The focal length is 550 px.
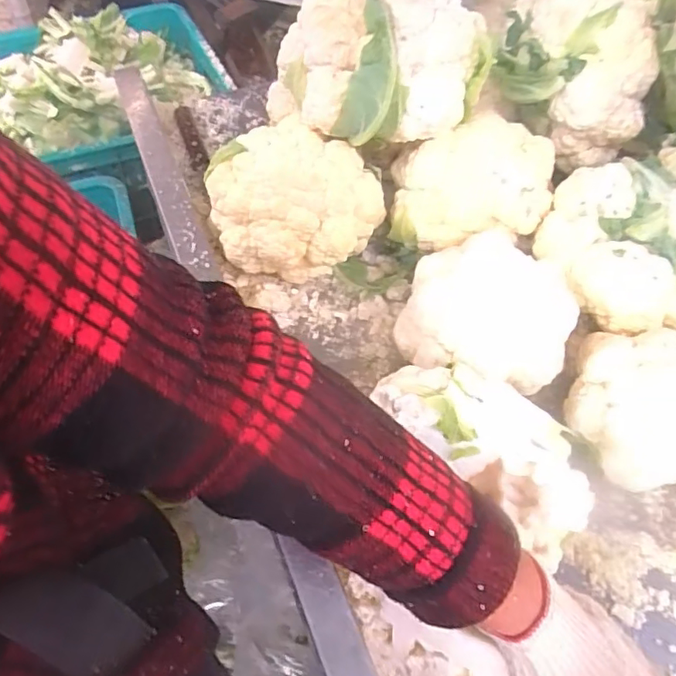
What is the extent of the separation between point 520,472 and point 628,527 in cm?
15.8

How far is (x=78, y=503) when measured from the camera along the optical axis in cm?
37.3

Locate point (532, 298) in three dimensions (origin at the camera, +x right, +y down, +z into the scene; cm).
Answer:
(17.1, -3.7, 49.9)

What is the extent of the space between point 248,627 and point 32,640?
38.5 centimetres

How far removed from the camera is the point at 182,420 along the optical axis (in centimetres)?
25.3

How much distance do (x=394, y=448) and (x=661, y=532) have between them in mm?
339

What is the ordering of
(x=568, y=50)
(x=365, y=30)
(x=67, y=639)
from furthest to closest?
(x=568, y=50) → (x=365, y=30) → (x=67, y=639)

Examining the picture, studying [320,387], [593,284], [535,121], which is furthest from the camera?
[535,121]

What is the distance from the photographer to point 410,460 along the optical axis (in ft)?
1.063

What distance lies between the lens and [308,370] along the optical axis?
0.304 meters

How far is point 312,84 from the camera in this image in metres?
0.490

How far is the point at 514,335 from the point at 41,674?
40.6 centimetres

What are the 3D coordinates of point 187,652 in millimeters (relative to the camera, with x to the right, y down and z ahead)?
(-93, 189, 343)

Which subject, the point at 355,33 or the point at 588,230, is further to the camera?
the point at 588,230

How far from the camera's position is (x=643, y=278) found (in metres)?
0.505

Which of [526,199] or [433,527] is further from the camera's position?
[526,199]

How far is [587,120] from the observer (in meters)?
0.603

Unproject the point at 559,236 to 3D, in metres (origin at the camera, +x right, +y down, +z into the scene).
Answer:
(0.214, -0.102, 0.547)

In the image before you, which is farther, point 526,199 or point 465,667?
point 526,199

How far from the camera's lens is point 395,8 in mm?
454

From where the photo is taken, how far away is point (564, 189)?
559mm

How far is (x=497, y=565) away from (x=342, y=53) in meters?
0.415

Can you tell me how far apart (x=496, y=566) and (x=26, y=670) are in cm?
24.1
